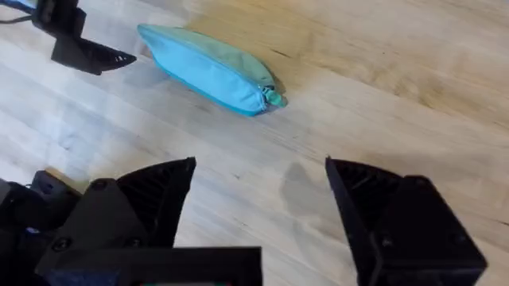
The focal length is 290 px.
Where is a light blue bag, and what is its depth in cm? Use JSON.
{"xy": [216, 68], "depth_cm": 40.5}
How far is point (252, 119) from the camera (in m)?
0.474
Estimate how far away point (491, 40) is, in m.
0.392
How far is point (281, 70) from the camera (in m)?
0.466
